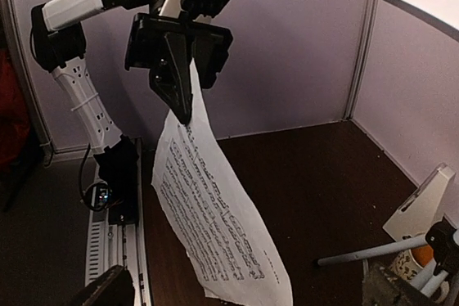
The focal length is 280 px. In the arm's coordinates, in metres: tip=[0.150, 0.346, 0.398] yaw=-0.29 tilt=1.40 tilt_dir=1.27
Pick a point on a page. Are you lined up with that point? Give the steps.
Page: at (212, 215)
Where the gripper would land if lowered straight down: below the picture
Gap right in the picture ≈ -0.024 m
Gap up in the picture ≈ 0.108 m
Picture right, in the arm's axes = (cos(yaw), sin(yaw)) = (cos(-0.29), sin(-0.29)) = (0.958, -0.286)
Picture up, in the arm's axes = (-sin(yaw), cos(yaw)) = (0.286, 0.958)
Move = gap right · picture right + gap up · picture up = -0.024 · (0.958, -0.286) + 0.108 · (0.286, 0.958) = (0.008, 0.110) m
New position = tip + move = (0.150, 0.346) + (0.008, 0.110) = (0.158, 0.456) m
Distance to move = √(0.008² + 0.110²) = 0.110 m
Lined up (within 0.02 m)? 0.110 ≥ 0.02, so no
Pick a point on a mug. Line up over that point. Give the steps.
Mug: at (405, 266)
Where the gripper would land if lowered straight down: below the picture
Gap right in the picture ≈ 0.290 m
Gap up in the picture ≈ 0.150 m
Picture right, in the arm's axes = (cos(yaw), sin(yaw)) = (cos(-0.29), sin(-0.29)) = (0.958, -0.286)
Picture up, in the arm's axes = (-sin(yaw), cos(yaw)) = (0.286, 0.958)
Move = gap right · picture right + gap up · picture up = 0.290 · (0.958, -0.286) + 0.150 · (0.286, 0.958) = (0.321, 0.061) m
New position = tip + move = (0.150, 0.346) + (0.321, 0.061) = (0.471, 0.407) m
Distance to move = √(0.321² + 0.061²) = 0.327 m
Already lined up (within 0.02 m)? 0.327 ≥ 0.02, so no
